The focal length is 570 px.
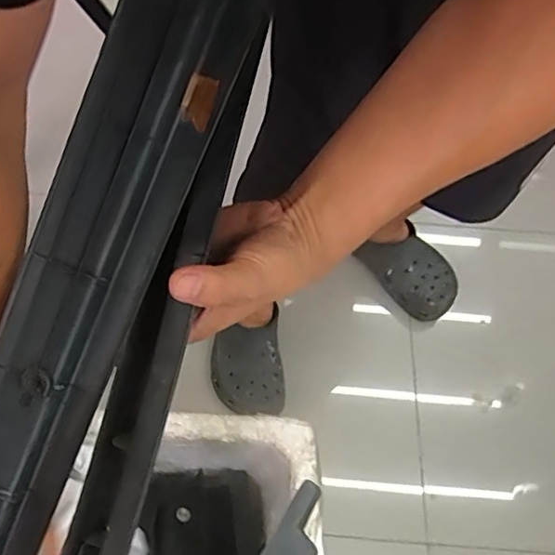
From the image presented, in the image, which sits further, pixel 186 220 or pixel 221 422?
pixel 221 422

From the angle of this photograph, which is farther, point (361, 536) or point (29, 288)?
point (361, 536)

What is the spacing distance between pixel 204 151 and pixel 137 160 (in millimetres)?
41

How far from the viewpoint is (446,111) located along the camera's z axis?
0.38 metres

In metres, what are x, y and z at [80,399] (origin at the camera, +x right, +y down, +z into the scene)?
(-0.132, 0.081, 0.359)

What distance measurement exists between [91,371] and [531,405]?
1235mm

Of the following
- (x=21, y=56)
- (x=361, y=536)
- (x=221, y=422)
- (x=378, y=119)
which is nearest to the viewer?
(x=21, y=56)

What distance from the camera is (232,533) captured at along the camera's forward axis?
565mm

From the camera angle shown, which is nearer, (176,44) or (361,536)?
(176,44)

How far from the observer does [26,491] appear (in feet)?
1.17

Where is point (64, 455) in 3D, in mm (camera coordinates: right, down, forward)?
(-145, 120, 356)

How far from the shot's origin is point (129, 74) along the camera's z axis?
0.35m

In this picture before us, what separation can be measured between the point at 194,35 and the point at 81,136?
0.09m

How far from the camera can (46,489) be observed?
1.161 feet

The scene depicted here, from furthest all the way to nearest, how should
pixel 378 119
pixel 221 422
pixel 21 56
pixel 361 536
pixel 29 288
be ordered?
pixel 361 536, pixel 221 422, pixel 378 119, pixel 29 288, pixel 21 56

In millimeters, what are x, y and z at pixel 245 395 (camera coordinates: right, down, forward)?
(-56, 192, 918)

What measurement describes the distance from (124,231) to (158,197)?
30mm

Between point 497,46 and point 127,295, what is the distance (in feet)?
0.80

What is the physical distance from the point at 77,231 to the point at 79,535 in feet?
0.64

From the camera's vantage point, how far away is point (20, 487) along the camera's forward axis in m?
0.35

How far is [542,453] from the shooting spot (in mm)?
1313

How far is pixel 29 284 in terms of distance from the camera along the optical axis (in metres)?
0.35

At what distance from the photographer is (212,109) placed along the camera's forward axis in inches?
14.85
